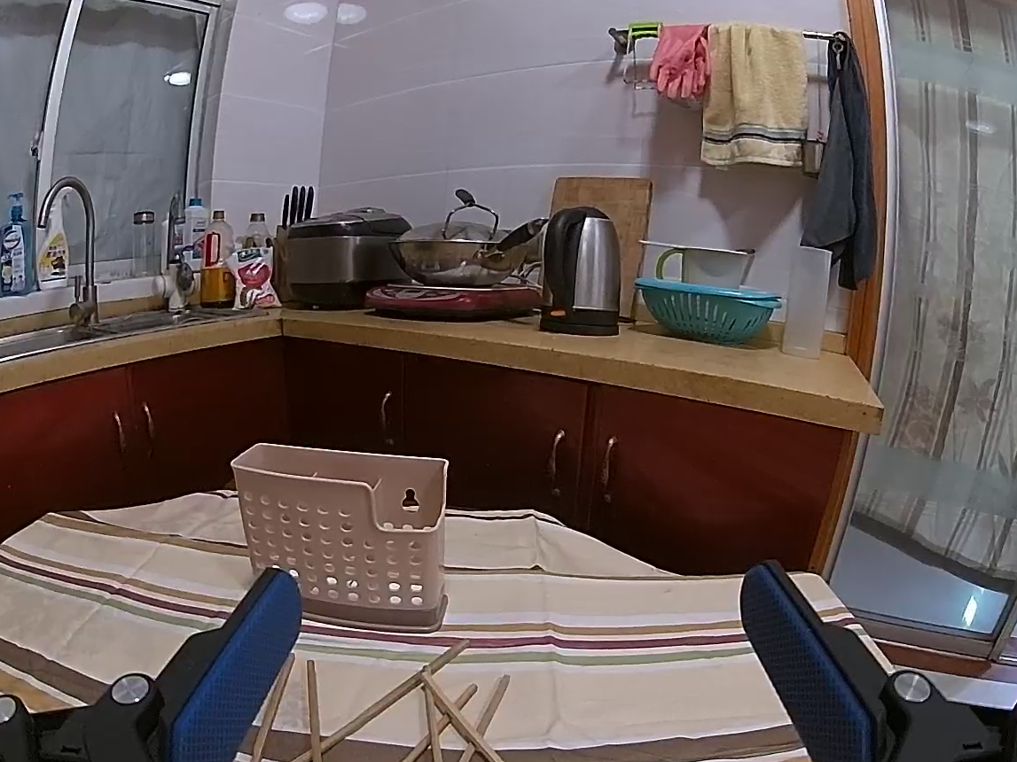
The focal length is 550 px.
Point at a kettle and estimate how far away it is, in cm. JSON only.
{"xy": [582, 241], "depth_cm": 91.5}
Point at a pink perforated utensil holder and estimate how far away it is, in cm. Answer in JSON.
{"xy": [355, 525], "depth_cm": 42.6}
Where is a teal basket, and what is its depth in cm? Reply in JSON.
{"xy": [730, 317], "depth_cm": 95.0}
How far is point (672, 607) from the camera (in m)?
0.513
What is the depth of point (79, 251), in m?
1.086
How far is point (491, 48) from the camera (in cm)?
132.2
